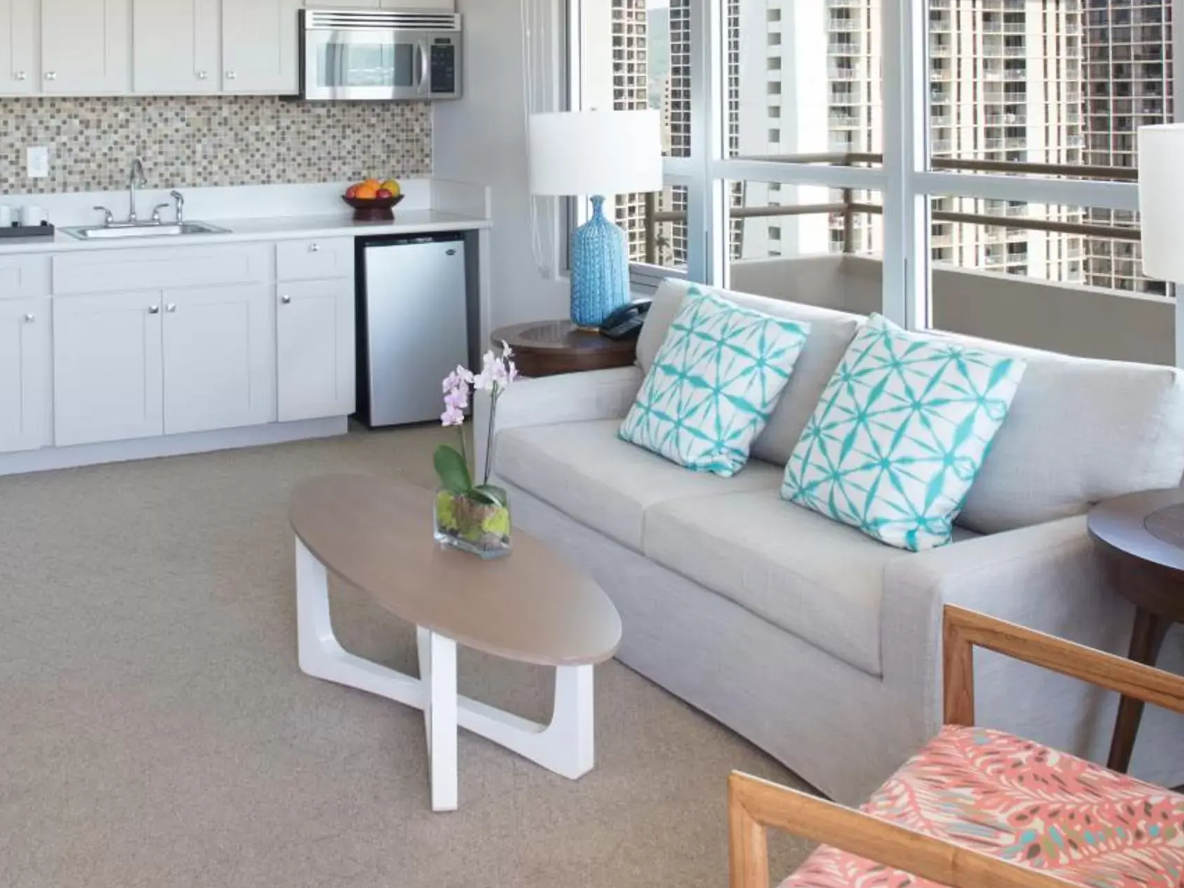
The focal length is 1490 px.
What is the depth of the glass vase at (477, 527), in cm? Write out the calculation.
Edges: (434, 522), (510, 522)
True size ≈ 16.7 cm
Size in pixels = 510 - 434 = 76 px
Distance = focal length × true size / size in pixels = 1490 × 16.7 / 76 = 327.4 cm
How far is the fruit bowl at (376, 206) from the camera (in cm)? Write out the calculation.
Edges: (342, 199), (402, 200)
True size ≈ 26.9 cm
Size in pixels = √((402 - 342)² + (200 - 199)²) = 60 px
Distance = focal length × true size / size in pixels = 1490 × 26.9 / 60 = 668.0 cm
